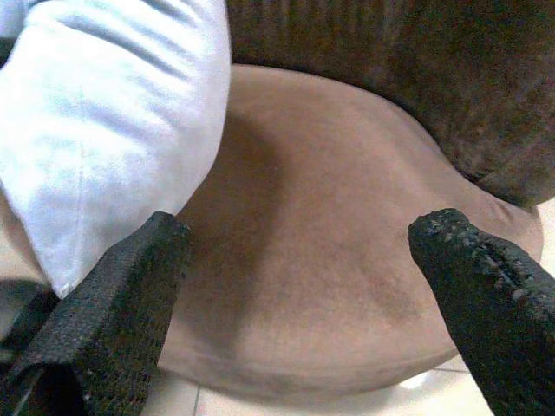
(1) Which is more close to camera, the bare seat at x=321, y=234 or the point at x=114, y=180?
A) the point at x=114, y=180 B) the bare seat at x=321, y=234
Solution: A) the point at x=114, y=180
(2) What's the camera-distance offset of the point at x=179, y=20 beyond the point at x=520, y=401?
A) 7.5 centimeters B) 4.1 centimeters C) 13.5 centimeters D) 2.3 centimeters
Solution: C) 13.5 centimeters
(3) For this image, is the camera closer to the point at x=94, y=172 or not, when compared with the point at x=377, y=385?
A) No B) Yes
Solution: B) Yes
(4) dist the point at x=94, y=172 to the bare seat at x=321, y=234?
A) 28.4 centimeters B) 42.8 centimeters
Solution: A) 28.4 centimeters
